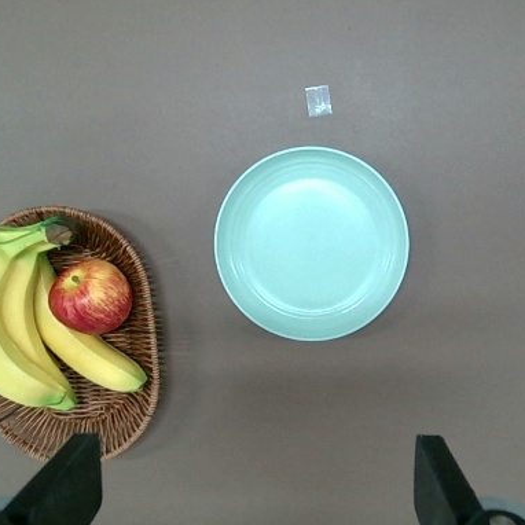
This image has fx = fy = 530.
**Relative to the gripper, how far over to the left or right is the plate located at [311, 226]? Use centimeters. Use signs: + is right.**
3

**Relative to the gripper, how far over to the left or right is the red-yellow apple? Use centimeters. Count right as positive.**
-18

**If the end effector travels 80 cm straight along where it's pointed, does it stop short of the plate located at [311, 226]? Reply YES or NO.**
NO.

